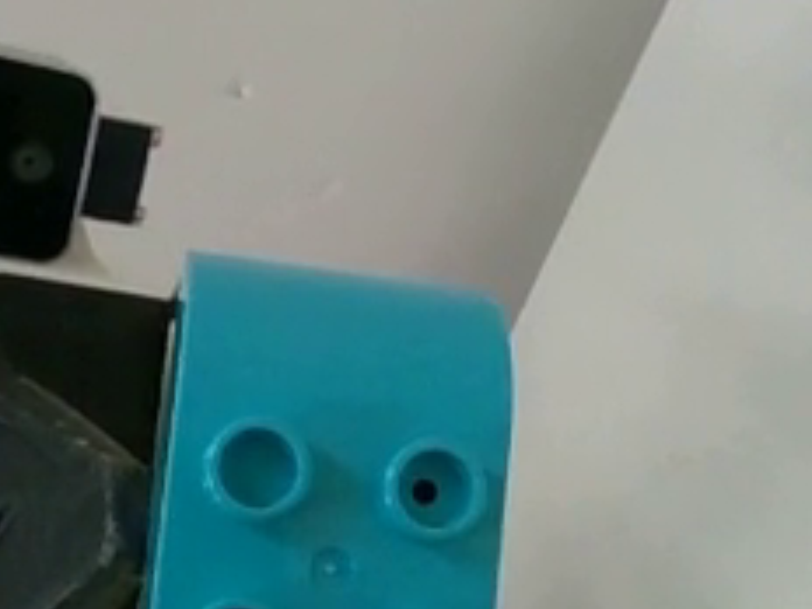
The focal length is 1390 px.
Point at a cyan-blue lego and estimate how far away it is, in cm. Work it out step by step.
Position in the image: (330, 481)
Edges: (151, 561), (496, 596)
Apparent size = √((496 − 151)² + (596 − 561)²) = 347 px
True size ≈ 3.2 cm
Distance from the camera = focal length × true size ÷ apparent size = 1390 × 3.2 ÷ 347 = 12.8 cm
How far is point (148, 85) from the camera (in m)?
0.690
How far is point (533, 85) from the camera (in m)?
0.739
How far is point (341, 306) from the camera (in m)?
0.136
